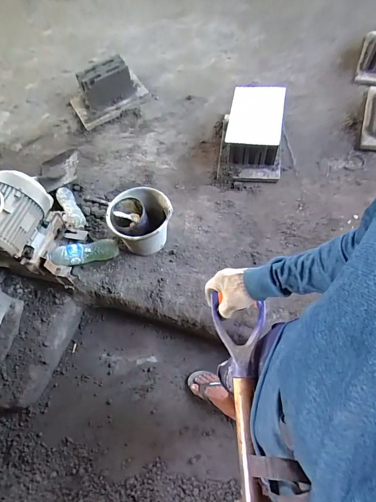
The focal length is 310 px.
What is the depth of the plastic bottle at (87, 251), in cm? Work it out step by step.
Edge pixels: (48, 258), (118, 248)
Physical size: about 30.9 cm
Apparent size = sqrt((118 - 48)^2 + (258 - 248)^2) = 71 px
Distance from the camera = focal length * physical size / apparent size = 310 * 30.9 / 71 = 134.9 cm
